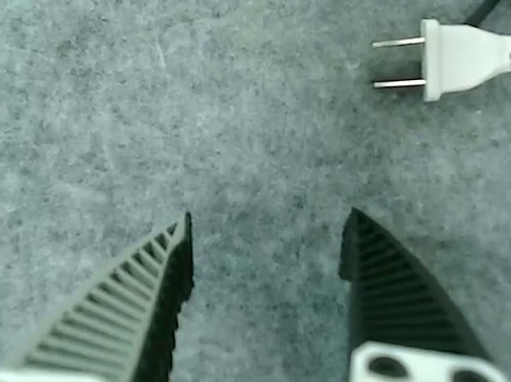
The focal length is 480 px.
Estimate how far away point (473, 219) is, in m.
0.150
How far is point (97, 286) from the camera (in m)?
0.097
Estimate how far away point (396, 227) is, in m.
0.149
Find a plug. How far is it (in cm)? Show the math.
Pixel: (463, 57)
Opposite edges: (466, 90), (473, 26)
Apparent span = √((473 − 466)² + (90 − 26)²) = 64 px
Actual span ≈ 1.8 cm
Depth = focal length × actual span / apparent span = 480 × 1.8 / 64 = 13.5 cm
